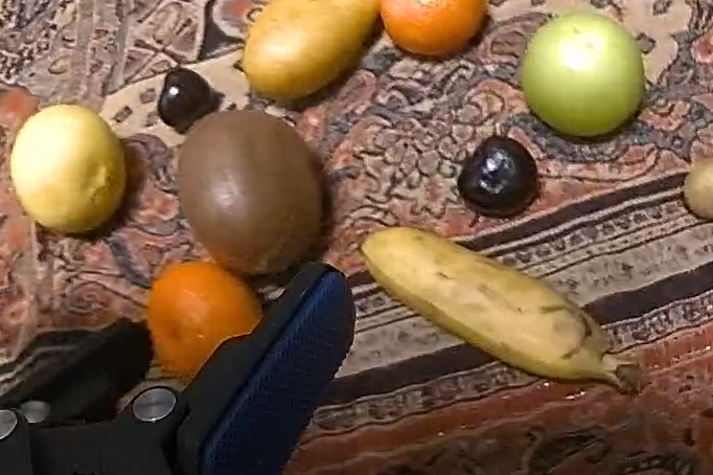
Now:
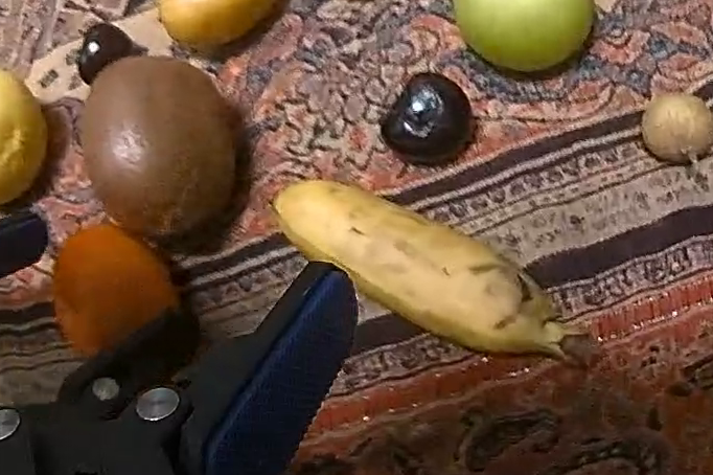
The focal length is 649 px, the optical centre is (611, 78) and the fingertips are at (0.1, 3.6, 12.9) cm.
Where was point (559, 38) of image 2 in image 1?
[615, 109]
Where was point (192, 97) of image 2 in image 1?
[288, 152]
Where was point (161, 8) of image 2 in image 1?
[241, 59]
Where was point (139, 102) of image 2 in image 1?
[242, 155]
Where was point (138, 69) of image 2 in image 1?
[238, 125]
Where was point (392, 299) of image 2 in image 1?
[472, 333]
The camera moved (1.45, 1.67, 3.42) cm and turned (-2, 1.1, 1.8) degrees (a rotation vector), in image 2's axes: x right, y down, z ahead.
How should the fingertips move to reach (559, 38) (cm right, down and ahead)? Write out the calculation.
Match in image 1: (615, 109)
Lens distortion: small
Without the rotation = (615, 109) rotated by (2, -1.1, -1.8) degrees = (603, 86)
Parallax in y = 86 - 38 = 48 px
Pixels from centre = 86 - 78 = 8 px
Depth = (focal length * move down - pixels from centre * move ahead) / parallax = (649 * 1.67 - 8 * 3.42) / 48 = (1083.83 - 27.36) / 48 = 1056.47 / 48 = 22.0 cm
Right of the camera = (x - centre x) * depth / focal length = (559 - 611) * 22.0 / 649 = -1.8 cm
Down from the camera = (y - centre y) * depth / focal length = (38 - 78) * 22.0 / 649 = -1.4 cm
Offset = (right, down, depth) - fingertips = (-1.8, -1.4, 22.0) - (0.1, 3.6, 12.9) = (-1.9, -5.0, 9.1) cm
Is that point where the fingertips would close? no
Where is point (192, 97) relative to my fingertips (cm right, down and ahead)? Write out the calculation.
Match in image 1: (288, 152)
Lens distortion: too large to triangulate
Depth by eye: about 17.9 cm
Right of the camera: about -13.6 cm
Down from the camera: about 0.6 cm
Offset = (right, down, depth) - fingertips = (-13.6, 0.6, 17.9) - (0.1, 3.6, 12.9) = (-13.7, -3.0, 5.0) cm
Is that point where the fingertips would close? no
